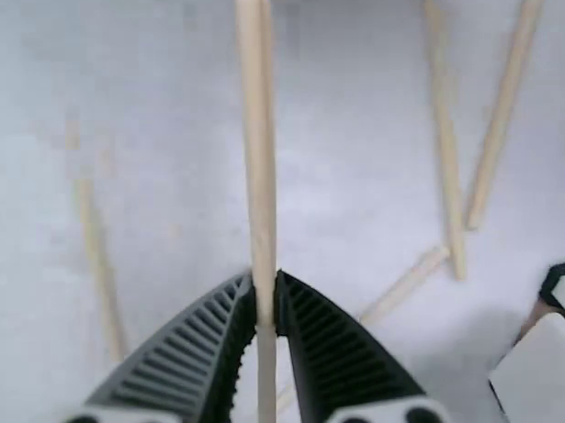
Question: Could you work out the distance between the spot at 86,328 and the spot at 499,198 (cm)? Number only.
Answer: 21.5

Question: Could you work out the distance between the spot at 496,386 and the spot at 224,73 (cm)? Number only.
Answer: 18.0

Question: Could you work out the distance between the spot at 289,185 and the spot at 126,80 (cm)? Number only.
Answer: 8.1

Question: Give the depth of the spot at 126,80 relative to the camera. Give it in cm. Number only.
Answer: 17.3

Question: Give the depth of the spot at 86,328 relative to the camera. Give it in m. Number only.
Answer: 0.226

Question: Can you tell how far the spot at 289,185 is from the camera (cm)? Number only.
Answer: 18.3

